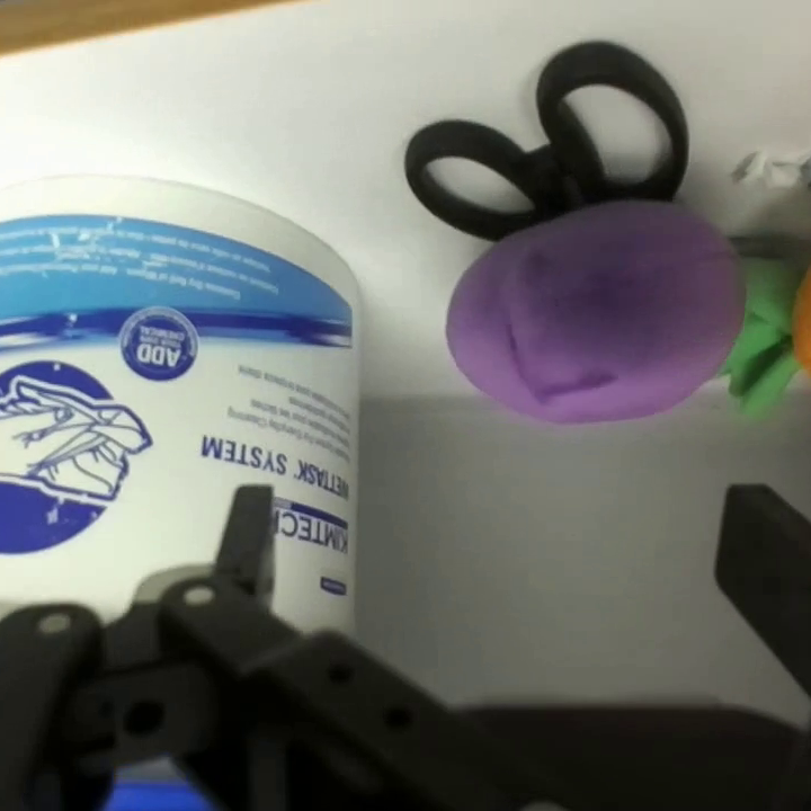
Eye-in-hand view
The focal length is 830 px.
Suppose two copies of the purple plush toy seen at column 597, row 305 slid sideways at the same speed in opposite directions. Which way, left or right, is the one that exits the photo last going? Left.
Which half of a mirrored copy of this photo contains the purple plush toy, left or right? Left.
